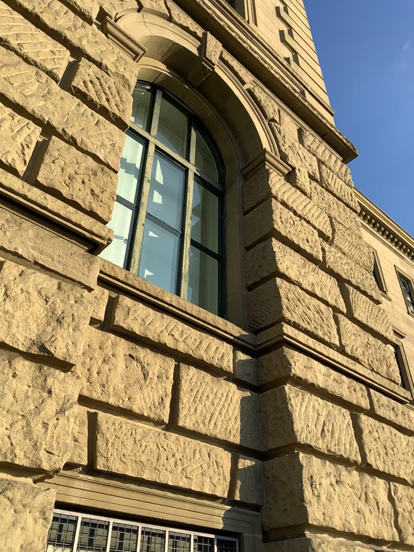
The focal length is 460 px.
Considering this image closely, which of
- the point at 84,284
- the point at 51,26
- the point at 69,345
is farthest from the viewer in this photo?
the point at 51,26

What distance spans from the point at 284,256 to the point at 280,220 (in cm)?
48

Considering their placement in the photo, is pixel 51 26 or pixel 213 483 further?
pixel 51 26

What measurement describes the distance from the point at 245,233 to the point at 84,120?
6.66 feet

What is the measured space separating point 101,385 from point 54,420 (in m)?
0.67

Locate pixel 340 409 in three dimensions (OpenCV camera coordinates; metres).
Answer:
(1.11, 1.14, 3.77)

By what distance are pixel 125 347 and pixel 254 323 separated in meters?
1.36

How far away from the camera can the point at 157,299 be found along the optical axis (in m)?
3.38

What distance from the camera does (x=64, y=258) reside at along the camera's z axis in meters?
2.59

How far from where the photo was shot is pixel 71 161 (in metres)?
2.93

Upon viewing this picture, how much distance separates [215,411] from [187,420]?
0.28 meters

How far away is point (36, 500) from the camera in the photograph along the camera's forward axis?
1.85 meters

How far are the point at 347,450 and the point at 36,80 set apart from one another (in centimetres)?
350

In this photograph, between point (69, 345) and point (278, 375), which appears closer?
point (69, 345)

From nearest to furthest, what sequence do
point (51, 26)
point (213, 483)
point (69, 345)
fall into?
point (69, 345) < point (213, 483) < point (51, 26)

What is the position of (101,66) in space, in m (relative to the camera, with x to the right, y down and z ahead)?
(-0.85, -1.64, 3.70)

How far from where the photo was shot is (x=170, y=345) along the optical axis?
3227 millimetres

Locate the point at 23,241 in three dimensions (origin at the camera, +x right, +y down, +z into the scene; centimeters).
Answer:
(-97, -15, 245)

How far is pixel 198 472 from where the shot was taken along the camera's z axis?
291cm

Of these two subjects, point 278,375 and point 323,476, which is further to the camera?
point 278,375

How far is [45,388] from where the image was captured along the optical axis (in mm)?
2086

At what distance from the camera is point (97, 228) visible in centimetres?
284

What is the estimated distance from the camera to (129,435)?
8.83 ft
